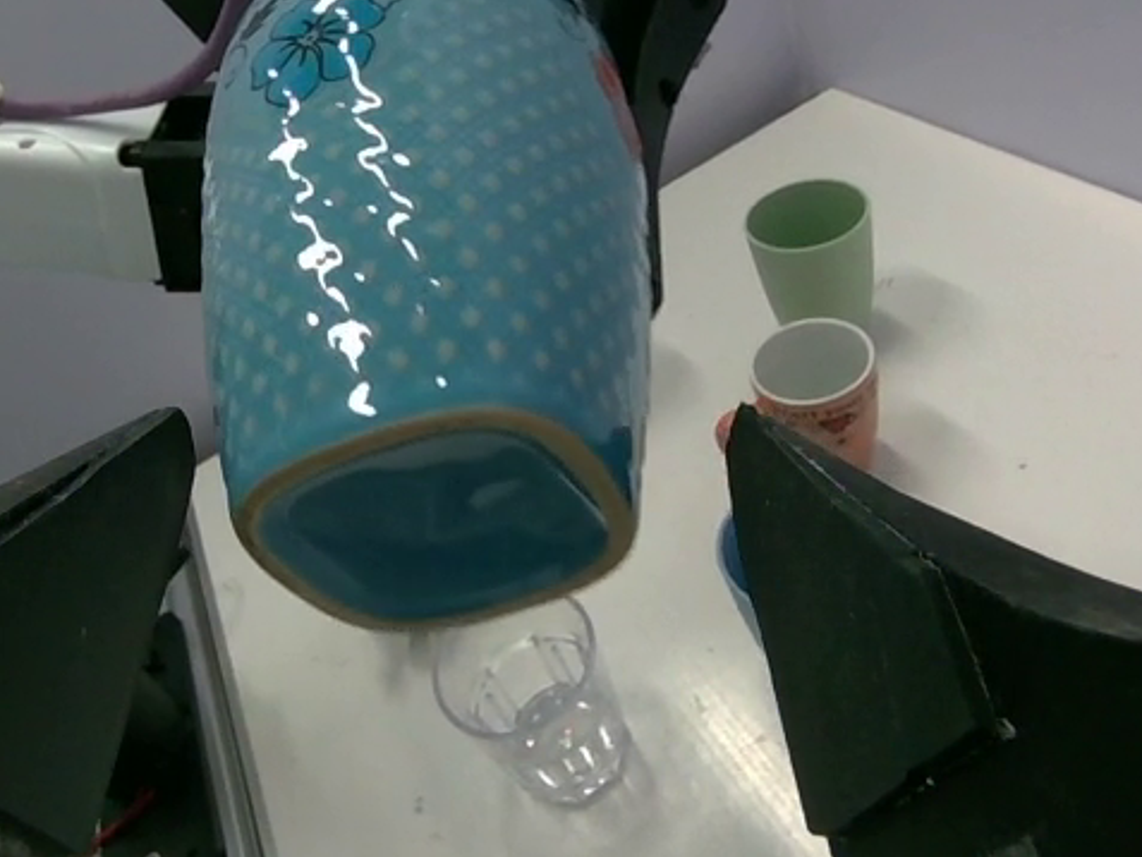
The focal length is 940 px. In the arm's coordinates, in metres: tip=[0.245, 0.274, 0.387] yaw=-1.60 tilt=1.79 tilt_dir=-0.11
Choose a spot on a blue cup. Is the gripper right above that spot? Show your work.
Blue cup: at (429, 271)
Spot straight below the gripper: (454, 432)
Offset right in the picture ~ 0.011 m, after correcting for the viewing angle (in raw pixels, the point is left of the landing spot)
Offset up in the picture ~ -0.008 m, after correcting for the viewing angle (in raw pixels, the point is above the landing spot)
Picture right, in the arm's axes = (cos(yaw), sin(yaw)) = (cos(-1.60), sin(-1.60)) = (-0.029, -1.000)
Picture up, in the arm's axes = (-sin(yaw), cos(yaw)) = (1.000, -0.029)
Move = offset right * picture right + offset up * picture up = 0.011 * (-0.029, -1.000) + (-0.008) * (1.000, -0.029) = (-0.008, -0.011) m
Target = tip + move = (0.245, 0.274) + (-0.008, -0.011) = (0.237, 0.263) m
Length of the move = sqrt((-0.008)**2 + (-0.011)**2) = 0.014 m
Lined up (within 0.02 m)? 0.014 < 0.02, so yes
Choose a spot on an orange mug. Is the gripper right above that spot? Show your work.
Orange mug: at (817, 367)
Spot straight below the gripper: (454, 432)
Offset right in the picture ~ 0.093 m
Offset up in the picture ~ 0.317 m
Picture right, in the arm's axes = (cos(yaw), sin(yaw)) = (cos(-1.60), sin(-1.60)) = (-0.029, -1.000)
Picture up, in the arm's axes = (-sin(yaw), cos(yaw)) = (1.000, -0.029)
Move = offset right * picture right + offset up * picture up = 0.093 * (-0.029, -1.000) + 0.317 * (1.000, -0.029) = (0.314, -0.102) m
Target = tip + move = (0.245, 0.274) + (0.314, -0.102) = (0.559, 0.172) m
Length of the move = sqrt(0.314**2 + (-0.102)**2) = 0.330 m
Lined up (within 0.02 m)? 0.330 >= 0.02, so no
